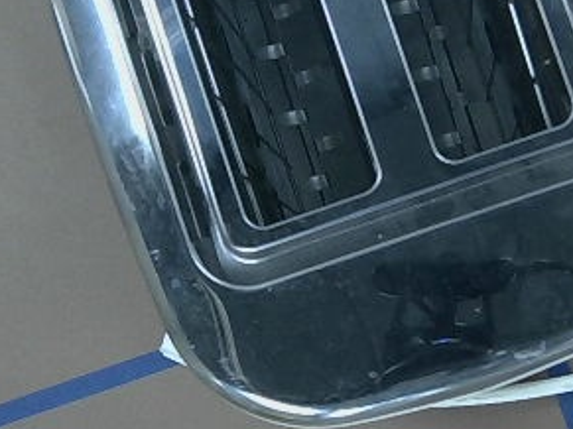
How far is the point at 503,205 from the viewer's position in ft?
0.765

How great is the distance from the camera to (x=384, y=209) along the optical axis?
0.238 metres

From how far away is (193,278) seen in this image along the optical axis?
0.246 meters

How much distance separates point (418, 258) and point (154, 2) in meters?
0.104

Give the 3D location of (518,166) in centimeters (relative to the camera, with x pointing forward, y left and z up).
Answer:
(23.5, -6.0, 1.3)

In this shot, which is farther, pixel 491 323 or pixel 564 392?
pixel 564 392

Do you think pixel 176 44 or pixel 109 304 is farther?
pixel 109 304

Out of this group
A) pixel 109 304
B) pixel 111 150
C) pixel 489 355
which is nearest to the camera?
pixel 489 355

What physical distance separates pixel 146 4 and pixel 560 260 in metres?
0.134

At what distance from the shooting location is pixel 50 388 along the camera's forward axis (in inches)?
17.46

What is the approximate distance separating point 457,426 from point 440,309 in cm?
19.2

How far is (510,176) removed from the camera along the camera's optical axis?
234 millimetres

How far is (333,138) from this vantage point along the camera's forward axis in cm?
34.0

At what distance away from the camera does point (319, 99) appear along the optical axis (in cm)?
34.2

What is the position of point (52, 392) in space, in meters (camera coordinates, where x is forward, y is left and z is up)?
(0.443, 0.112, -0.086)

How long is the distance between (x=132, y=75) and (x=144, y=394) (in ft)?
0.708

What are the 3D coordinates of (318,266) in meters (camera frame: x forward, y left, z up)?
(0.240, -0.008, -0.014)

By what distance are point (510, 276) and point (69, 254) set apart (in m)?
0.272

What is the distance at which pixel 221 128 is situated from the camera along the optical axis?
0.266 metres

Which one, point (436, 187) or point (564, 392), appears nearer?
point (436, 187)

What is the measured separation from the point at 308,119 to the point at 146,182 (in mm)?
104

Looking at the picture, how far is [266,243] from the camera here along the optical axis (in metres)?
0.243

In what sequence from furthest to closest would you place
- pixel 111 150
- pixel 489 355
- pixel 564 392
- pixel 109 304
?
pixel 109 304 → pixel 564 392 → pixel 111 150 → pixel 489 355
